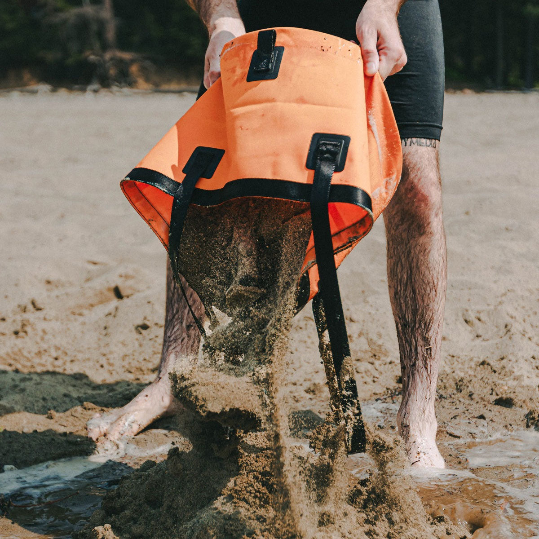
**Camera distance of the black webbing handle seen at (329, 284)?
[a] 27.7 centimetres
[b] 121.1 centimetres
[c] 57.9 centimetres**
[b] 121.1 centimetres

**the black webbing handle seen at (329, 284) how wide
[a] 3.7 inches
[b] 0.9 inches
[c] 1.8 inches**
[b] 0.9 inches

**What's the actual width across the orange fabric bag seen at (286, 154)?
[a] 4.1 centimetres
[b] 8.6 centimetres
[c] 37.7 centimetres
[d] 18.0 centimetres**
[c] 37.7 centimetres

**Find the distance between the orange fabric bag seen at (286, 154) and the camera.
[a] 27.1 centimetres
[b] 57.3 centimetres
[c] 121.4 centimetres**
[c] 121.4 centimetres

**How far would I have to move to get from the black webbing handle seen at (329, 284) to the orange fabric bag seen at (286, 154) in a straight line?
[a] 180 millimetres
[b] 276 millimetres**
[a] 180 millimetres

